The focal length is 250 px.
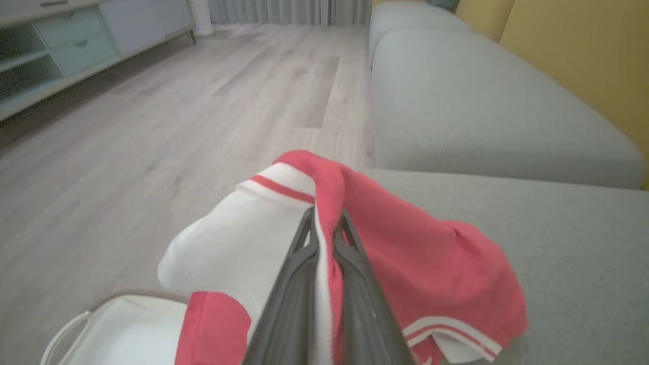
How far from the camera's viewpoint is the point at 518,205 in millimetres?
339

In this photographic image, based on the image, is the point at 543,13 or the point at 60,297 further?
the point at 543,13

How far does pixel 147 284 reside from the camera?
0.649m

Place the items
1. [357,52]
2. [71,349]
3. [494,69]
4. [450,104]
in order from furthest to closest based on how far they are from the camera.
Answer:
[357,52] > [494,69] > [450,104] > [71,349]

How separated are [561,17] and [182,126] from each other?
65.46 inches

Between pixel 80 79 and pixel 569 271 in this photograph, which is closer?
pixel 569 271

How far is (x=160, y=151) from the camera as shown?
1.099m

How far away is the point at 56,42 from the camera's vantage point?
49.24 inches

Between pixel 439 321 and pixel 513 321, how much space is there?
2.69 inches

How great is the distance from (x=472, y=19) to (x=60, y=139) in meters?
2.441

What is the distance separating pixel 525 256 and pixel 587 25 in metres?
0.968

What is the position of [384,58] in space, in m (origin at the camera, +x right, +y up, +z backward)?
(0.257, 0.578, -1.044)

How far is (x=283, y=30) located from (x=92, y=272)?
310.2cm

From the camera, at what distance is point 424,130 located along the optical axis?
0.561 m

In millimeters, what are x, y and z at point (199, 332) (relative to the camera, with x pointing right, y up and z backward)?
(-122, -135, -237)

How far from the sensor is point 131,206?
85.8 centimetres

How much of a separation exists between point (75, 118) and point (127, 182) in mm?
853

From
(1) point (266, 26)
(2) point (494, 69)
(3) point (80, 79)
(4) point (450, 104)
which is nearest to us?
(4) point (450, 104)

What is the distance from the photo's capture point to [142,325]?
499 millimetres

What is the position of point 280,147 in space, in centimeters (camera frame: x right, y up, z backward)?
(-19.5, 20.9, -110.8)

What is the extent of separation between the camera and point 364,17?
118.69 inches

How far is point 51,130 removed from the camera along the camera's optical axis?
4.109ft

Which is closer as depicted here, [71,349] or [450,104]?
[71,349]
